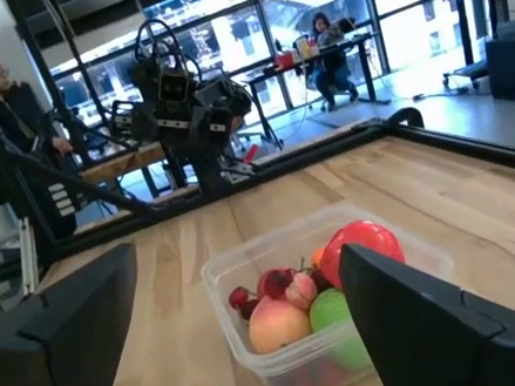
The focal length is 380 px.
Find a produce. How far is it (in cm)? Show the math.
Position in the image: (278, 324)
Edge pixels: (249, 333), (299, 310)
Apparent size = √((299 - 249)² + (333 - 310)²) = 55 px
Real size ≈ 4.5 cm
Distance = focal length · real size / apparent size = 380 · 4.5 / 55 = 31.1 cm
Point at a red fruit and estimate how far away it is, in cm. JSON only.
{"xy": [239, 295], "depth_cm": 37.8}
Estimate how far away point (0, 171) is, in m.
0.72
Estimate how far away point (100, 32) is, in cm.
426.4
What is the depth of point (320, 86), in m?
4.19
